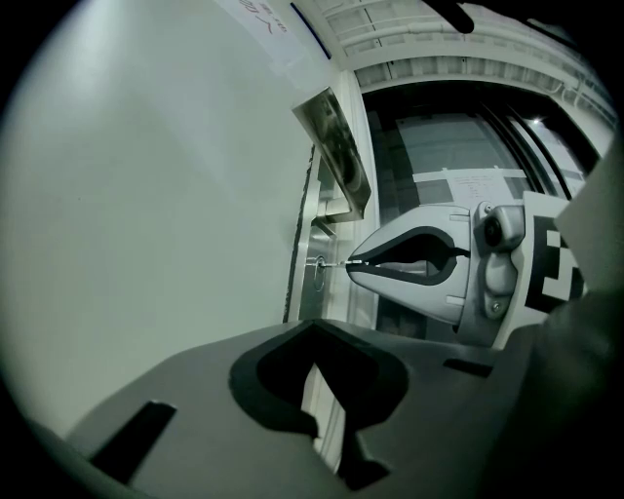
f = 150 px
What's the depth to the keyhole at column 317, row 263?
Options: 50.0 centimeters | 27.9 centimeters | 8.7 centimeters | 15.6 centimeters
15.6 centimeters
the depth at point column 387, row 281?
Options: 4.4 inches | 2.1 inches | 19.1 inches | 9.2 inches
4.4 inches
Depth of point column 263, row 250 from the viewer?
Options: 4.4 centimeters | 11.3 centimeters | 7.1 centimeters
11.3 centimeters
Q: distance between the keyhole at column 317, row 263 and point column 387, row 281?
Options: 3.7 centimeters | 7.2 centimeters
7.2 centimeters
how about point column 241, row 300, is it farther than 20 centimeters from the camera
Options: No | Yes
No
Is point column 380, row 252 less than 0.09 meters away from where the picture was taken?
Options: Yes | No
No
